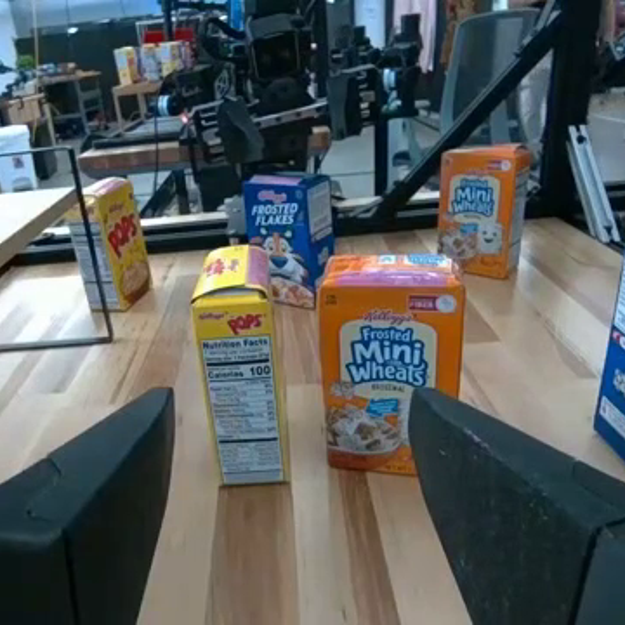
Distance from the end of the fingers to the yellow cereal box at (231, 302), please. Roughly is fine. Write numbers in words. One hundred seventy-nine millimetres
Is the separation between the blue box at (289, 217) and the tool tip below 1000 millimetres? Yes
